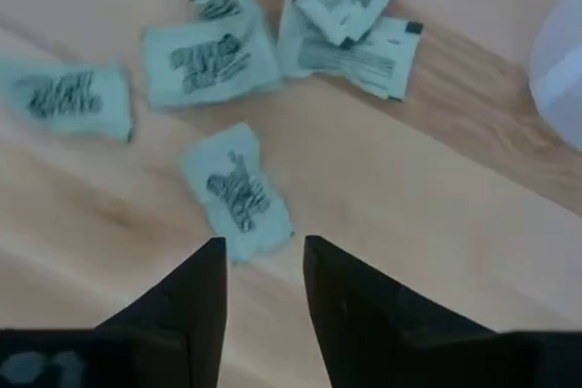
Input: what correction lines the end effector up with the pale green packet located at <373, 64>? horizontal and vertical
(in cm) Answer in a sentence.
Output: Go 5.2 centimetres right and 4.6 centimetres up.
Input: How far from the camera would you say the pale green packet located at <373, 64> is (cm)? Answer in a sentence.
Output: It's roughly 17.6 centimetres from the lens.
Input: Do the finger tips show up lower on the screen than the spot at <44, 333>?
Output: No.
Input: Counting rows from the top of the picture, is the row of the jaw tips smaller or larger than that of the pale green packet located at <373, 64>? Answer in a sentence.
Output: The row number is larger for the jaw tips.
